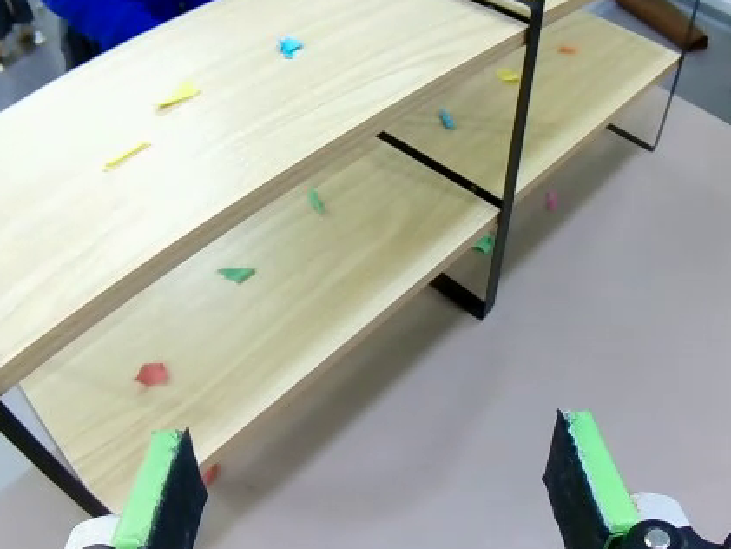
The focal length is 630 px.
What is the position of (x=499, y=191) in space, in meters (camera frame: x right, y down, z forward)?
(0.121, -0.075, 0.557)

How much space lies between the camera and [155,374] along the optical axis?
0.45 meters

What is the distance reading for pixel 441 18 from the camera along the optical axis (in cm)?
40.9

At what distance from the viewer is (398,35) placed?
0.40 meters

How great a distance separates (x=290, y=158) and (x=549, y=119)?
39.7cm

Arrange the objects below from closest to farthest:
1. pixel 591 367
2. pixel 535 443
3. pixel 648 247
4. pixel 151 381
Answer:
pixel 151 381, pixel 535 443, pixel 591 367, pixel 648 247

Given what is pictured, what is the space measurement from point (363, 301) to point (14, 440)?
0.29 m

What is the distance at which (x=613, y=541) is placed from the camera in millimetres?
96

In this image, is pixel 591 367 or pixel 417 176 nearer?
pixel 417 176

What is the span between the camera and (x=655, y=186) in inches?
31.10

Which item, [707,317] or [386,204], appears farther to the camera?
[707,317]

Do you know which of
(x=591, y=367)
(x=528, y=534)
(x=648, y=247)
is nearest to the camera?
(x=528, y=534)

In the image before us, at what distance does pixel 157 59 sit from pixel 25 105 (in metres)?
0.10

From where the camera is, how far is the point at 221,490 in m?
0.55

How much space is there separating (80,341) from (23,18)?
3.16m

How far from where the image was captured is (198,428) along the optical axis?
1.372ft

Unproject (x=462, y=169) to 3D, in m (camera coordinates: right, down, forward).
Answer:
(0.091, -0.098, 0.579)

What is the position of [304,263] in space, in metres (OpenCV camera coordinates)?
(-0.050, -0.009, 0.511)

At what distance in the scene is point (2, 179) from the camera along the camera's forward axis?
1.041 feet

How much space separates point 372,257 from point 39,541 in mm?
411

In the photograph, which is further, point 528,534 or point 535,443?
point 535,443

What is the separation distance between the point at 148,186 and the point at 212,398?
18.5 centimetres

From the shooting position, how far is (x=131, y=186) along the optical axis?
0.31 meters
